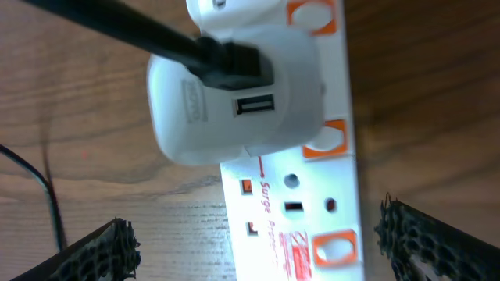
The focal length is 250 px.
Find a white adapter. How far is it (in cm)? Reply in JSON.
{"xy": [217, 125], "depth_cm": 9.5}
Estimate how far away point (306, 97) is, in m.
0.09
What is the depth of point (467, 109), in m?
0.12
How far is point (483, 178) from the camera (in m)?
0.13
